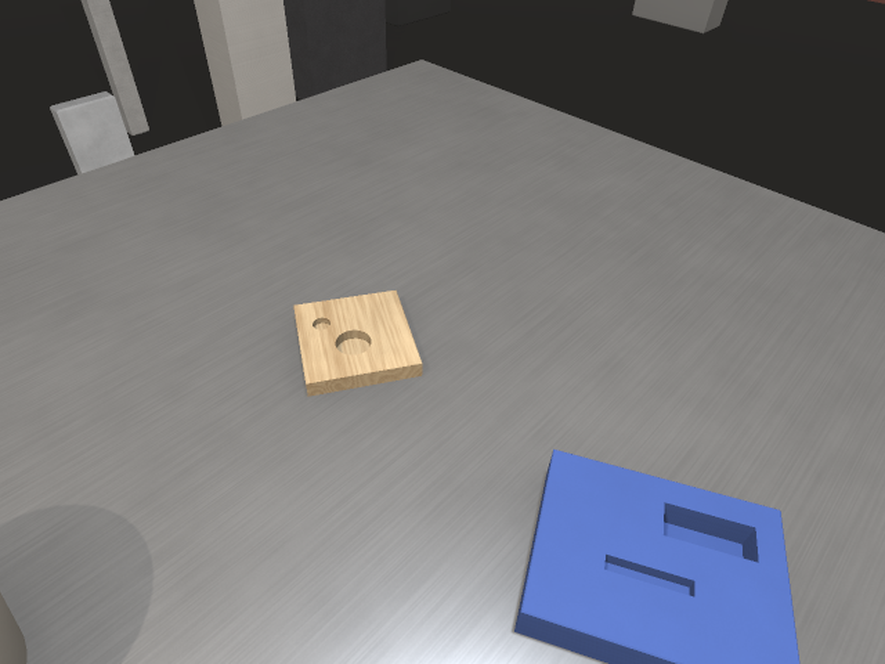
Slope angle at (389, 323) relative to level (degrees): 0°
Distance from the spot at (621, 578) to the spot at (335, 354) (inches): 7.0 inches
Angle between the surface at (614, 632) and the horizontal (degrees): 1°
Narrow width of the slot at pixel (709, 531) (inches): 0.6 inches
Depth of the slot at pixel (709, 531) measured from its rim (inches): 0.6 inches
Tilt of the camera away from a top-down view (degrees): 47°
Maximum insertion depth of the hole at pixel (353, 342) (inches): 0.3 inches
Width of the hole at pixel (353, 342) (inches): 0.8 inches
